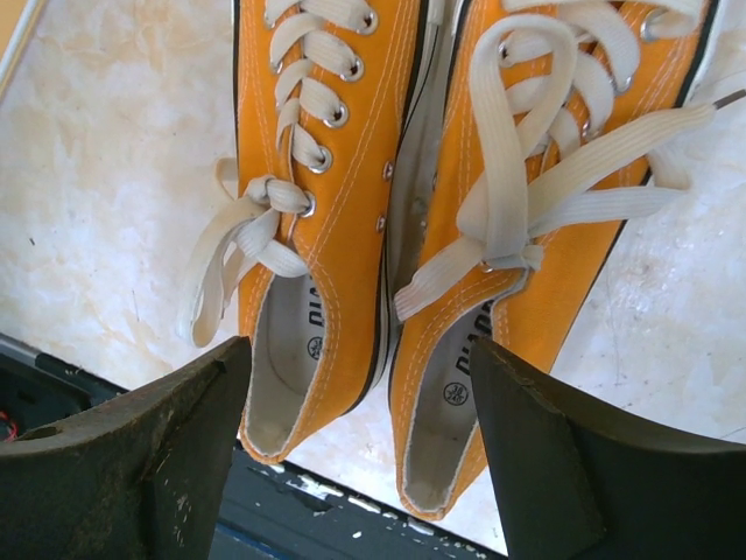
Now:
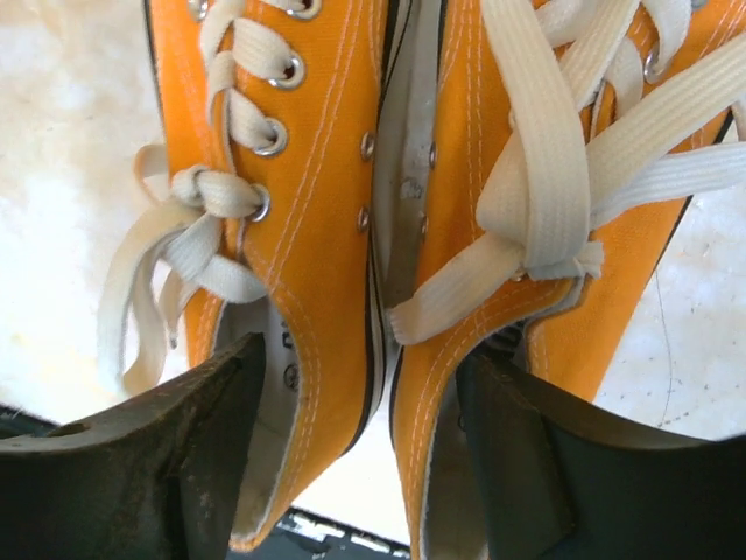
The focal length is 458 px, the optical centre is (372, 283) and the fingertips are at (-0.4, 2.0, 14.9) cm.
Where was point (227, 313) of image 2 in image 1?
[272, 286]
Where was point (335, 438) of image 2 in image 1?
[345, 391]
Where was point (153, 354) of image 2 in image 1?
[212, 315]
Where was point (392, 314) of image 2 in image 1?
[396, 297]
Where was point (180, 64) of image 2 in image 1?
[257, 102]
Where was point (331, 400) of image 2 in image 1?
[345, 357]
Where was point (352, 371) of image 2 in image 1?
[363, 336]
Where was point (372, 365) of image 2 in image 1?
[378, 340]
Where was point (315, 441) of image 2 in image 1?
[330, 387]
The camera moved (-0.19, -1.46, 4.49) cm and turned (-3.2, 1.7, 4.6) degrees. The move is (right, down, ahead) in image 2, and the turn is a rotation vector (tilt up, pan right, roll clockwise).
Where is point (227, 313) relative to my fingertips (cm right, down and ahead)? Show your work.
Same point in image 1: (272, 286)
Lens distortion: small
Corrected for the turn = (272, 286) rotated by (3.2, -1.7, -4.6) degrees = (257, 269)
Parallax in y = 269 - 313 = -44 px
Pixels from centre = 269 - 283 = -14 px
Depth = (focal length * move down - pixels from centre * move ahead) / parallax = (458 * (-1.46) - (-14) * 4.49) / (-44) = (-668.68 - (-62.86)) / (-44) = -605.82 / (-44) = 13.8 cm
Right of the camera = (x - centre x) * depth / focal length = (227 - 372) * 13.8 / 458 = -4.4 cm
Down from the camera = (y - centre y) * depth / focal length = (313 - 283) * 13.8 / 458 = 0.9 cm
From the fingertips = (right, down, depth) - fingertips = (-4.4, 0.9, 13.8) - (-0.4, 2.0, 14.9) = (-4.0, -1.1, -1.1) cm
Would closing now pinch that exact spot? maybe
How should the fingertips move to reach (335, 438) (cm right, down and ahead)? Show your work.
Same point in image 1: (345, 391)
Lens distortion: small
Corrected for the turn = (345, 391) rotated by (3.2, -1.7, -4.6) degrees = (339, 367)
Parallax in y = 367 - 438 = -71 px
Pixels from centre = 367 - 283 = 84 px
Depth = (focal length * move down - pixels from centre * move ahead) / parallax = (458 * (-1.46) - 84 * 4.49) / (-71) = (-668.68 - 377.16) / (-71) = -1045.84 / (-71) = 14.7 cm
Right of the camera = (x - centre x) * depth / focal length = (335 - 372) * 14.7 / 458 = -1.2 cm
Down from the camera = (y - centre y) * depth / focal length = (438 - 283) * 14.7 / 458 = 5.0 cm
From the fingertips = (right, down, depth) - fingertips = (-1.2, 5.0, 14.7) - (-0.4, 2.0, 14.9) = (-0.8, 3.0, -0.2) cm
Would closing now pinch that exact spot? no
